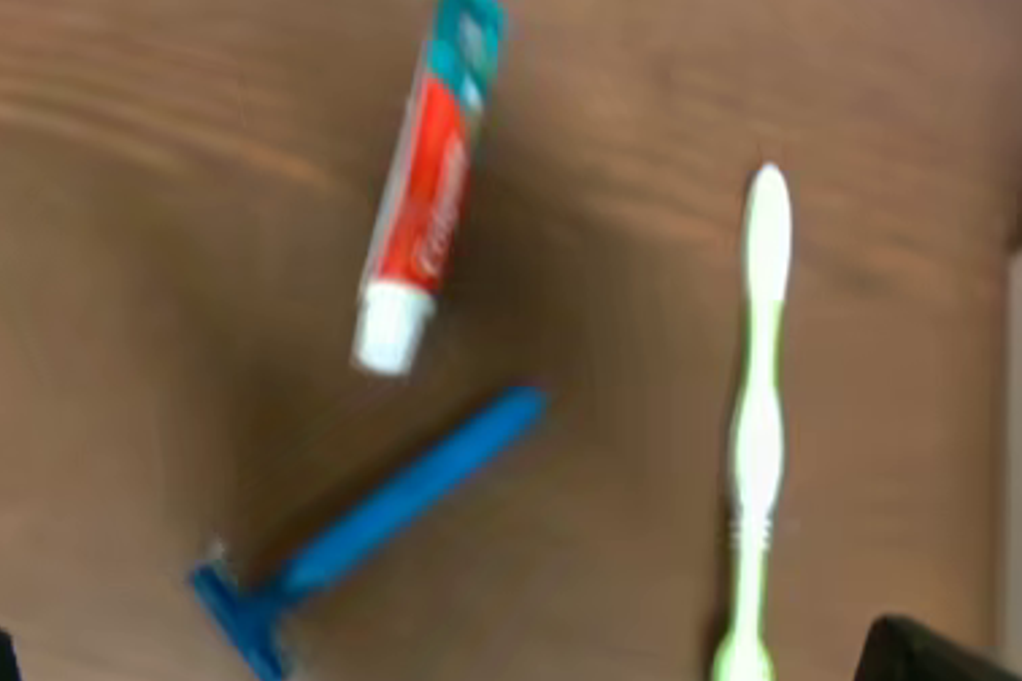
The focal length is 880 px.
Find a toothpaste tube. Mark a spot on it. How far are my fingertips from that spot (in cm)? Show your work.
Where the fingertips would meet: pixel (409, 667), depth ≈ 9.5 cm
Toothpaste tube: pixel (460, 47), depth ≈ 29.6 cm
Forward = object depth - fingertip depth = 29.6 - 9.5 = 20.1 cm
Right of the fingertips ≈ 1.5 cm
Down from the fingertips ≈ -13.8 cm
Total distance = √(forward² + right² + down²) = √(20.1² + 1.5² + (-13.8)²) = 24.4 cm
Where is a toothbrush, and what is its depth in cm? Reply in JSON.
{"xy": [755, 433], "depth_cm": 27.8}
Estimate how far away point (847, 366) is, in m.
0.290
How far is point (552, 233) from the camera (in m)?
0.297
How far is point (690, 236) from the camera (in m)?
0.301
